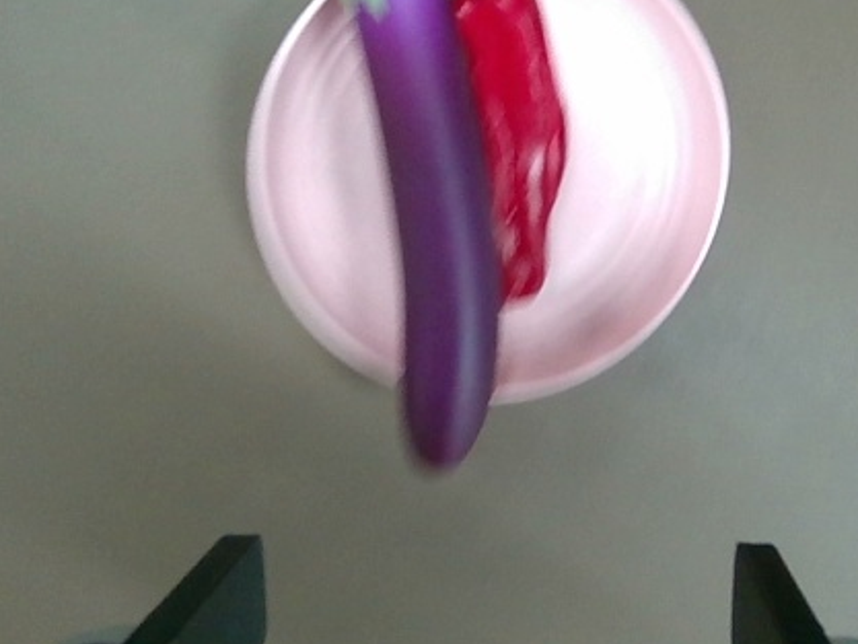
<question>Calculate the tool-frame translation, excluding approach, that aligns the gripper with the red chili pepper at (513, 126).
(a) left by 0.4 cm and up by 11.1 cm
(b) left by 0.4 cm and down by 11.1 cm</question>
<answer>a</answer>
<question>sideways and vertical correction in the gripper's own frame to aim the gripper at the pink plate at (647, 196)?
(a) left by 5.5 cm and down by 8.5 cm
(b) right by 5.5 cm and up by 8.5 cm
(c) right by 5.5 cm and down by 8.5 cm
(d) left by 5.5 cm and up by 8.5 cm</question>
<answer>b</answer>
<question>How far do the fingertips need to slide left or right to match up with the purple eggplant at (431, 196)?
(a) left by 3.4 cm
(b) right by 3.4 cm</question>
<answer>a</answer>
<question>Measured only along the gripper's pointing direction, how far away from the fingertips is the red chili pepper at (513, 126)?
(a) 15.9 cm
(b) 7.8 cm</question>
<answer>a</answer>
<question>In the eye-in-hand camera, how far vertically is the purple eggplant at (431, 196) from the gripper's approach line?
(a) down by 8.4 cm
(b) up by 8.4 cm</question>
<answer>b</answer>
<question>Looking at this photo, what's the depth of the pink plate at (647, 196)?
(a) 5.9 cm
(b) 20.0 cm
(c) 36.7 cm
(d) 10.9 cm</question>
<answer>c</answer>
